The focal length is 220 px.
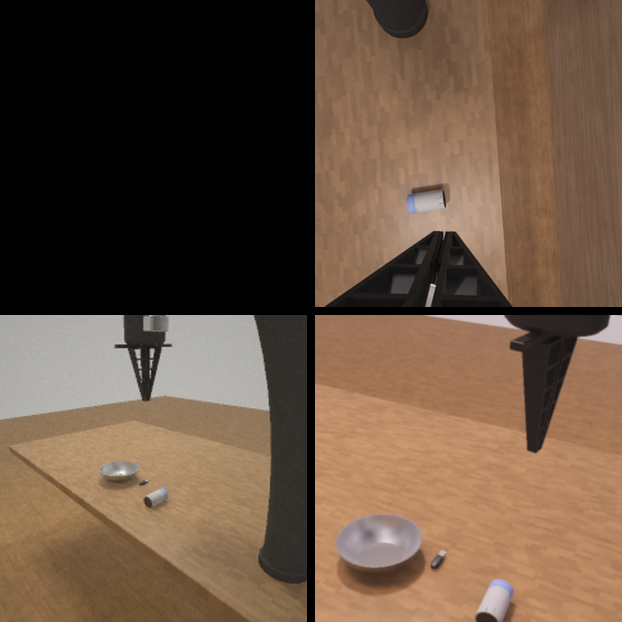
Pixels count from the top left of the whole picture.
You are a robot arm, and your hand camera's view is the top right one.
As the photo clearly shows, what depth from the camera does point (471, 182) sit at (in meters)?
0.400

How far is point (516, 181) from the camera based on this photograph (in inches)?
41.00

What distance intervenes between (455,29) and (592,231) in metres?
0.722

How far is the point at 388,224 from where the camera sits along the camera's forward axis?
40.4 centimetres

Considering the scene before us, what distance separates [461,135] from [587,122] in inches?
19.94

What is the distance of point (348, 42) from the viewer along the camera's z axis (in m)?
0.393

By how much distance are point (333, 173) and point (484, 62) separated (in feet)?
1.093

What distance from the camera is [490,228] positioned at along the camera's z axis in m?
0.403

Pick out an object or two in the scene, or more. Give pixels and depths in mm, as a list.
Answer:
- battery [426,201]: 369 mm

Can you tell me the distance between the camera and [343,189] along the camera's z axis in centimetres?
40.2

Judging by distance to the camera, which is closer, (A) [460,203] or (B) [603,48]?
(A) [460,203]

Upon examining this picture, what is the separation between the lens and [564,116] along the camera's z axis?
875 mm

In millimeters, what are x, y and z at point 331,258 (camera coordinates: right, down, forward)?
(-250, 192, 407)

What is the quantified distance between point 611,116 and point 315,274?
0.752 meters

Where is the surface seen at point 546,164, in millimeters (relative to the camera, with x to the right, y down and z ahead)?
(363, 52, 1038)

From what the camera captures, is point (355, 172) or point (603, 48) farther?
point (603, 48)

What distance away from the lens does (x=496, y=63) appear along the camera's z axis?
1.023 metres
